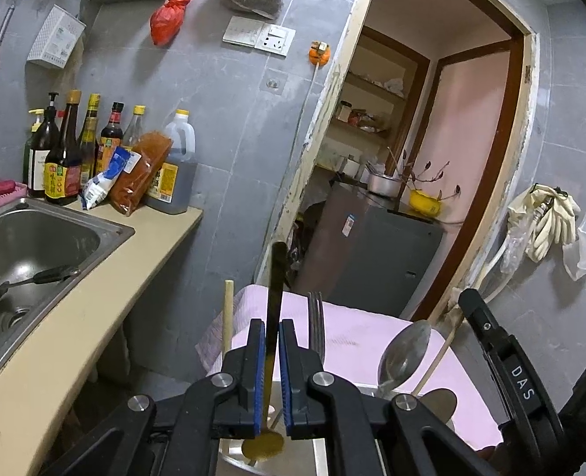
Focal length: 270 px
- Depth ordering question: the grey fridge at (371, 255) in front of point (434, 459) relative to the camera? Return a boolean.
- False
- What's the z-distance of point (346, 291) from the camera? No need to be exact. Answer in a sentence.
- Seen from the camera, point (346, 291) lies at a depth of 126 cm.
- Estimate depth: the beige counter at (56, 347). No need to be exact. Answer in a sentence.
- Relative to the camera, the beige counter at (56, 347) sits at a depth of 19 cm.
- Please tell me the depth of the silver spoon at (404, 354) as seen from the camera. No need to be exact. Answer in a sentence.
- Looking through the camera, the silver spoon at (404, 354) is about 17 cm away.
- Estimate how far from the lens point (470, 218) is. No need to be exact. Answer in a sentence.
- The camera depth at point (470, 218) is 90 cm.
